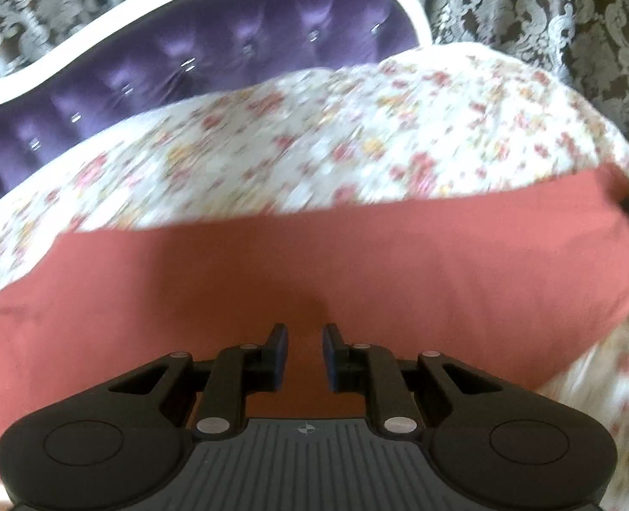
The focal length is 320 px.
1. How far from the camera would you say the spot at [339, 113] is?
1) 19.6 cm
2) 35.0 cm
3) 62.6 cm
2) 35.0 cm
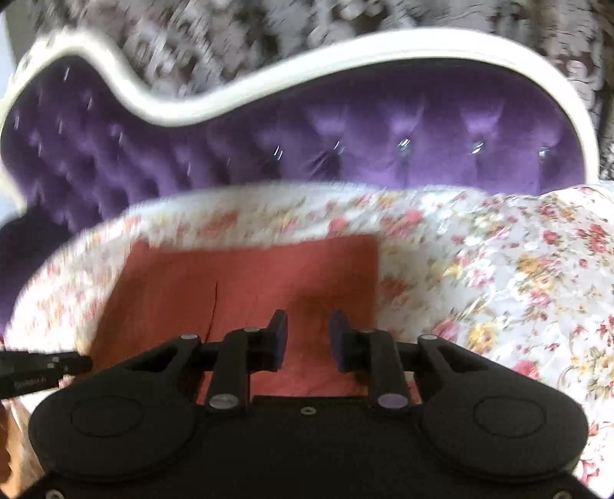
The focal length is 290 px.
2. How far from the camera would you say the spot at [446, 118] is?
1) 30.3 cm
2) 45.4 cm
1) 30.3 cm
